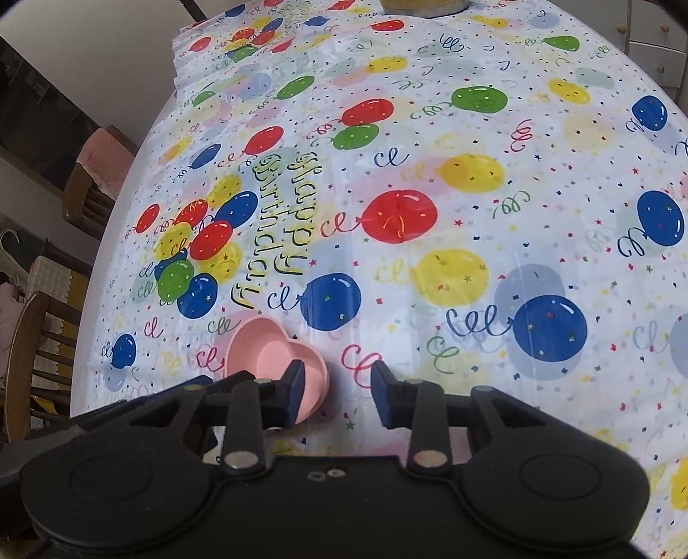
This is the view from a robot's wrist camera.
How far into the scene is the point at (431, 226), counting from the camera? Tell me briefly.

The depth is 19.4 cm.

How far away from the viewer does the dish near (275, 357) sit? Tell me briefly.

Roughly 20.1 cm.

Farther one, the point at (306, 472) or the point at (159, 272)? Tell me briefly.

The point at (159, 272) is further away.

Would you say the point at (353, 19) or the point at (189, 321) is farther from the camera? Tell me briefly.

The point at (353, 19), I'd say.

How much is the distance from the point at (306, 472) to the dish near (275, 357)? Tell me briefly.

~15.1 cm

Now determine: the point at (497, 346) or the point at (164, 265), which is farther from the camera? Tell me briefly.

The point at (164, 265) is deeper.

